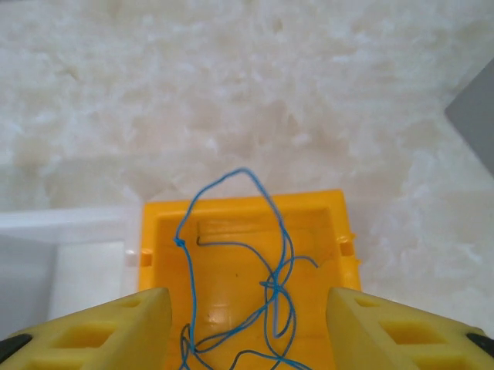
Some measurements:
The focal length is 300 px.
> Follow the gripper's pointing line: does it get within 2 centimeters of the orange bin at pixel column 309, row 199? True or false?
false
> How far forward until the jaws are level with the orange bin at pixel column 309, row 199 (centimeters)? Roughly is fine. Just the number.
9
